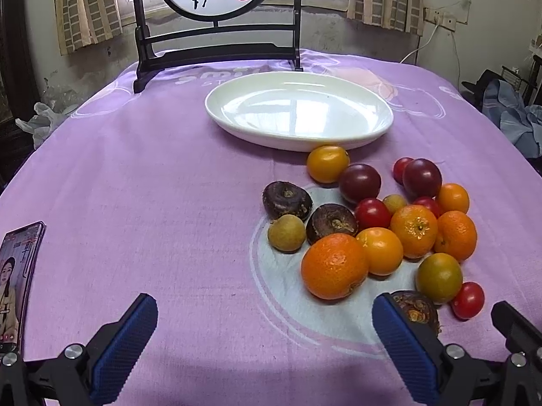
**Question:** depth check: the small yellow fruit at [288, 230] vs the white plate, which is farther
a) the small yellow fruit
b) the white plate
**Answer:** b

**Question:** will need to grip the small yellow fruit at [288, 230], how wide is it
a) 2.9 cm
b) 4.8 cm
**Answer:** a

**Question:** Any idea how wide the large orange at [335, 263] is?
a) 7.2 cm
b) 4.5 cm
c) 1.7 cm
d) 2.8 cm
**Answer:** b

